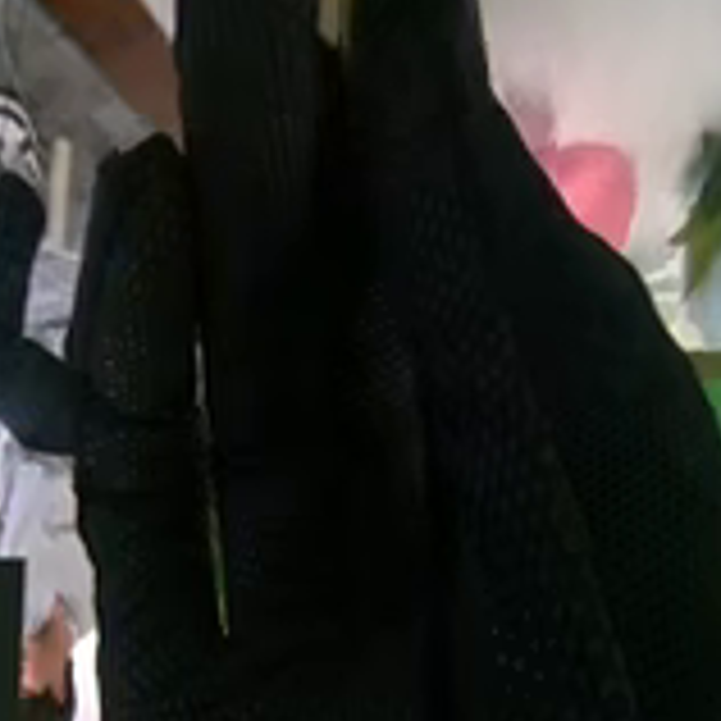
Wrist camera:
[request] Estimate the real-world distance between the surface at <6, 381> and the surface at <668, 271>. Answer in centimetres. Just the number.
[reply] 186.3
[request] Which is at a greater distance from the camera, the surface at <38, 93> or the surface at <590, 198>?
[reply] surface at <38, 93>
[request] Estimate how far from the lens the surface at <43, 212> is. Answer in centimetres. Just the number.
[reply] 172.9
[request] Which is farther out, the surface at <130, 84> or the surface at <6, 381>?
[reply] surface at <6, 381>
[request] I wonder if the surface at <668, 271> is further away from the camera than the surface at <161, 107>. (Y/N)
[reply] Y
